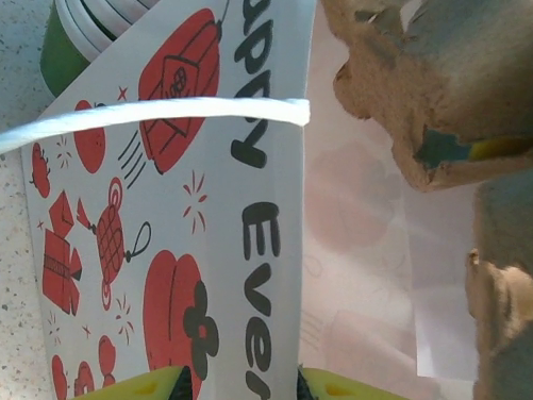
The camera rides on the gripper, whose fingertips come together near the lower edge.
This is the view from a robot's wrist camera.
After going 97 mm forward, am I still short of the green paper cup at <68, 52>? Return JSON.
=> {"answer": true}
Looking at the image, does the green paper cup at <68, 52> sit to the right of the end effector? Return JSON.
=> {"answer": false}
